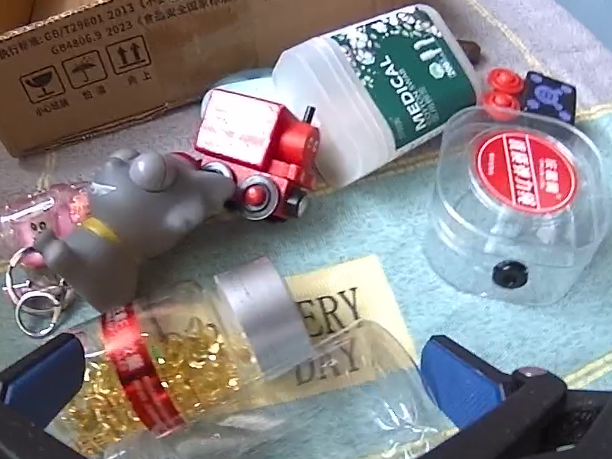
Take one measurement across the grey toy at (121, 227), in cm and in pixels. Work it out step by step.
Physical span: about 6.7 cm
Edge pixels: (68, 282), (190, 159)
Apparent span = sqrt((190 - 68)^2 + (282 - 159)^2) = 173 px
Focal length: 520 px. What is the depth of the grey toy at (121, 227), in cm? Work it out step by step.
Depth = focal length * physical span / apparent span = 520 * 6.7 / 173 = 20.1 cm
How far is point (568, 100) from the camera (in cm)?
22.1
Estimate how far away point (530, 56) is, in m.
0.287
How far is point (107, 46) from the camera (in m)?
0.242
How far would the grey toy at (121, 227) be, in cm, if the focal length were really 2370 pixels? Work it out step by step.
Depth = focal length * physical span / apparent span = 2370 * 6.7 / 173 = 91.8 cm
